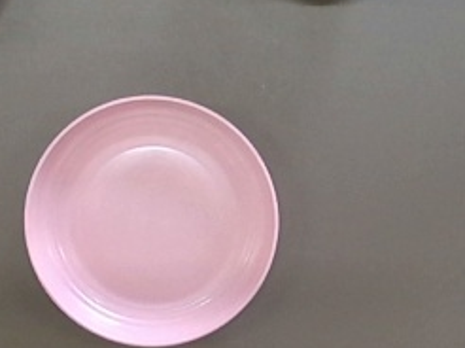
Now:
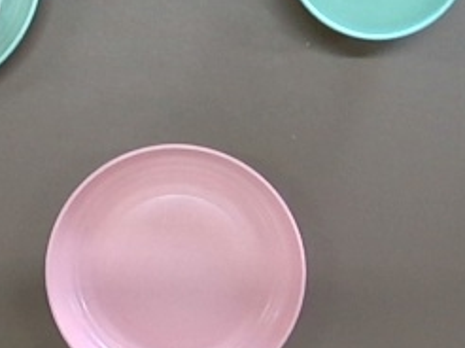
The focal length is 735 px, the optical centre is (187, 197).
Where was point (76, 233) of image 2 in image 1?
[53, 187]
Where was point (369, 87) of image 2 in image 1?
[335, 34]
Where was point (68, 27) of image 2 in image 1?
out of view
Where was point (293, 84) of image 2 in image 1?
[261, 33]
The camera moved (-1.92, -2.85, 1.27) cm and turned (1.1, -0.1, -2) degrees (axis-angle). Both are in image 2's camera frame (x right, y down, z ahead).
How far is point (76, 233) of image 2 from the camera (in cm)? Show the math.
In image 1: (53, 187)
Lens distortion: small
Corrected for the turn = (53, 187) rotated by (-1.1, 0.1, 2) degrees = (55, 196)
Parallax in y = 196 - 233 = -37 px
Pixels from centre = 196 - 197 = -1 px
Depth = (focal length * move down - pixels from centre * move ahead) / parallax = (735 * (-2.85) - (-1) * 1.27) / (-37) = (-2094.75 - (-1.27)) / (-37) = -2093.48 / (-37) = 56.6 cm
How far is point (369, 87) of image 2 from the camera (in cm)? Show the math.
In image 1: (335, 34)
Lens distortion: small
Corrected for the turn = (335, 34) rotated by (-1.1, 0.1, 2) degrees = (341, 54)
Parallax in y = 54 - 87 = -33 px
Pixels from centre = 54 - 197 = -143 px
Depth = (focal length * move down - pixels from centre * move ahead) / parallax = (735 * (-2.85) - (-143) * 1.27) / (-33) = (-2094.75 - (-181.61)) / (-33) = -1913.14 / (-33) = 58.0 cm
